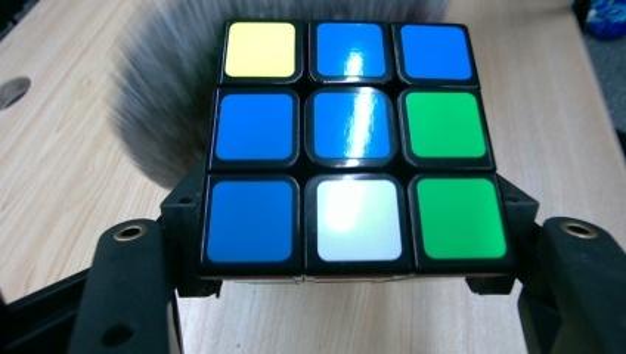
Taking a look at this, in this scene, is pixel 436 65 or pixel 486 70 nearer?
pixel 436 65

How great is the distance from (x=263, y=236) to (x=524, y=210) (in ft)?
0.201

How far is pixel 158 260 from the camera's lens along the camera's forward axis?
6.5 cm

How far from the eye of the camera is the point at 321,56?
82 mm

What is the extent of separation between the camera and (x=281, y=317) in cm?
17.0

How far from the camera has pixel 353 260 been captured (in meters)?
0.067

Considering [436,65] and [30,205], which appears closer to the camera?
[436,65]

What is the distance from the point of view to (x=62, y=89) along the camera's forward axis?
316mm

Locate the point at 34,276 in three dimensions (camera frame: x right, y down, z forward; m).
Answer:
(-0.185, 0.066, 0.211)

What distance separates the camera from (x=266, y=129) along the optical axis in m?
0.077

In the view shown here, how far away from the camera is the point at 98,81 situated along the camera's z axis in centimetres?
31.0

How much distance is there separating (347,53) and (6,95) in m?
0.412

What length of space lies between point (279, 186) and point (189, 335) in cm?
14.4

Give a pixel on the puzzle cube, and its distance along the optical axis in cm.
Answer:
(352, 148), 7.6 cm

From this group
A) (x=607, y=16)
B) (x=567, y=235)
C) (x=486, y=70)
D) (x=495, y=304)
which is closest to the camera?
(x=567, y=235)

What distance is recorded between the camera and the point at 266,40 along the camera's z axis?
0.083 m

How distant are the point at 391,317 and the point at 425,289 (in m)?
0.023

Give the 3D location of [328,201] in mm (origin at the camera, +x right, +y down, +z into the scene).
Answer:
(3, 5, 73)
